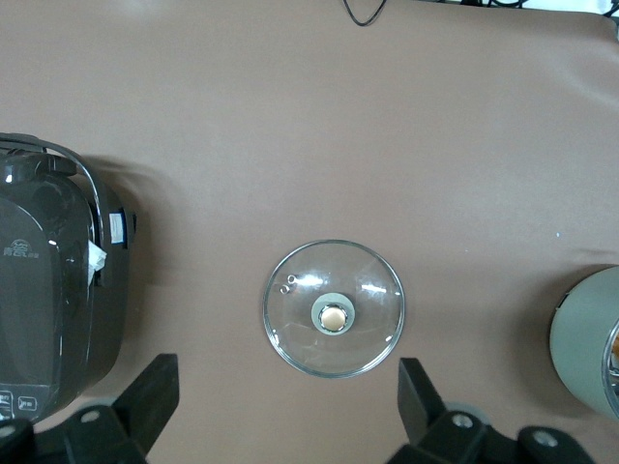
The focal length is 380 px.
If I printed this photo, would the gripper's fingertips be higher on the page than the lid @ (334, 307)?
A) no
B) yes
A) no
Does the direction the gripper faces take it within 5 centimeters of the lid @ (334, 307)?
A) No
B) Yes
A) No
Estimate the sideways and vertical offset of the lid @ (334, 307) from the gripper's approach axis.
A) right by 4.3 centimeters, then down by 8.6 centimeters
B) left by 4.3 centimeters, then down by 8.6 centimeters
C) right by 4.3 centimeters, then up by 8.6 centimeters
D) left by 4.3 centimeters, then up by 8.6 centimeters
A) right by 4.3 centimeters, then down by 8.6 centimeters
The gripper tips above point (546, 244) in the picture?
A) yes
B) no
B) no
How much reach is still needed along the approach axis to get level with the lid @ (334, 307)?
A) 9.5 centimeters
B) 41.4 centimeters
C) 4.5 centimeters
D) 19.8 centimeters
B) 41.4 centimeters
